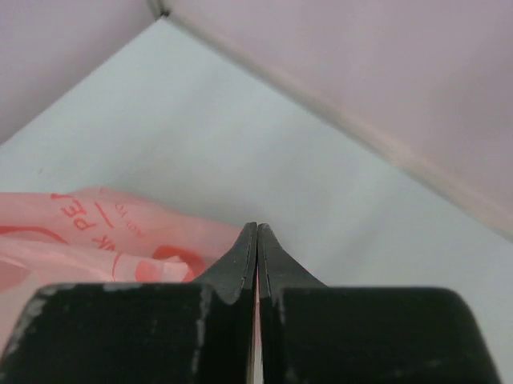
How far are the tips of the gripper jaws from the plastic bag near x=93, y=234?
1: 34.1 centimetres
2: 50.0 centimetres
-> 1
